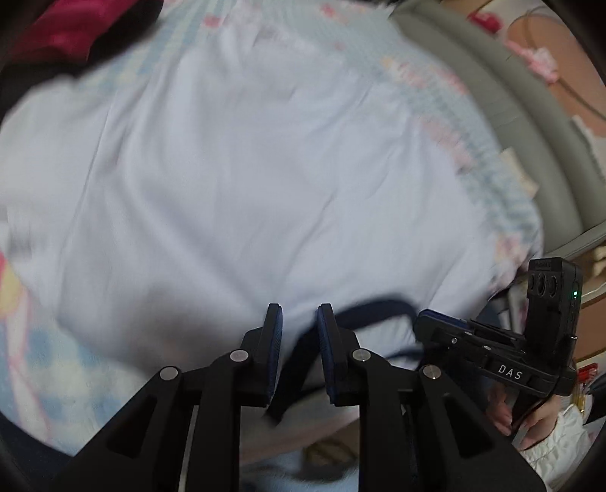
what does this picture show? a white garment spread out on a floral, checked bedspread, with black gripper jaws in front and a hand holding a black device at the right.
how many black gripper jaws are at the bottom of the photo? two
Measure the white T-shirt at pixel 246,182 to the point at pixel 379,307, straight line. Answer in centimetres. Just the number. 10.9
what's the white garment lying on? a floral, checked bedspread
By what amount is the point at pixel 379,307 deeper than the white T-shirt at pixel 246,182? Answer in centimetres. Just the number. 2.1
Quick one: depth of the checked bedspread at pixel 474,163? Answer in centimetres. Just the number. 36.7
